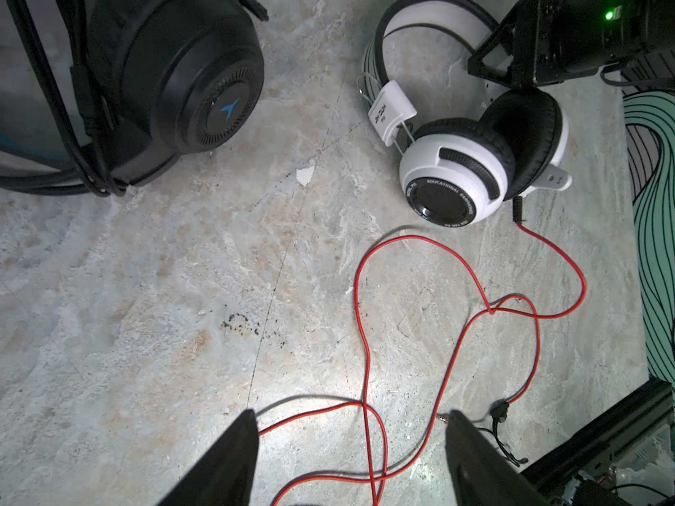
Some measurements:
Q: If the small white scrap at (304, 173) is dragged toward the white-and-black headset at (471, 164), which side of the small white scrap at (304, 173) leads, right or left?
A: Right
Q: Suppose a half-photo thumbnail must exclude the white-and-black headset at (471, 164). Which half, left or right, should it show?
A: Left
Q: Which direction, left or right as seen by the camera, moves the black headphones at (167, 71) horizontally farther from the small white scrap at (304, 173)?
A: Left
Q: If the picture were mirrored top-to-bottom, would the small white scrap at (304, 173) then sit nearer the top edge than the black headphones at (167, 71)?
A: Yes
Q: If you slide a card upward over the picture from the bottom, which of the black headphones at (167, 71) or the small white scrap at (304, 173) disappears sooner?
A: The small white scrap
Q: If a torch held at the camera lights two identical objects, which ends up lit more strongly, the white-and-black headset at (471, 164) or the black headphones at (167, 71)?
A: The black headphones
